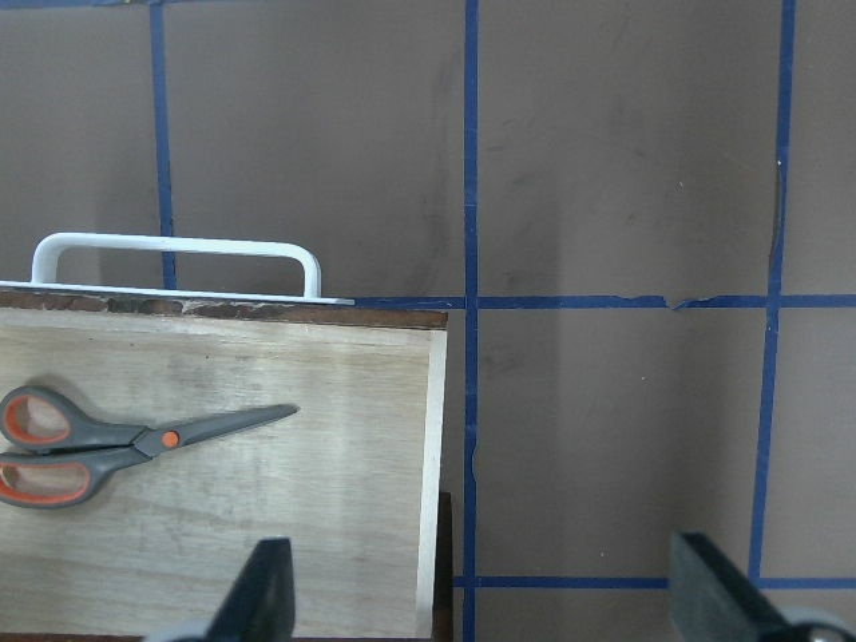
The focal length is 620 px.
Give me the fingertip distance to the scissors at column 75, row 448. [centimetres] 33.2 centimetres
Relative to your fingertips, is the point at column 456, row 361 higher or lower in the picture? Higher
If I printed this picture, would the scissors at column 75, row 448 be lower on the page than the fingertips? No
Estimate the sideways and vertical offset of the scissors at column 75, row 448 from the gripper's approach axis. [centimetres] Left: 23.7 centimetres, down: 4.3 centimetres
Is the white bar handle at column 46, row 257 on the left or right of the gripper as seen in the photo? Left
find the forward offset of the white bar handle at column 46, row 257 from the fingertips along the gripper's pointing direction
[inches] 8.5 inches
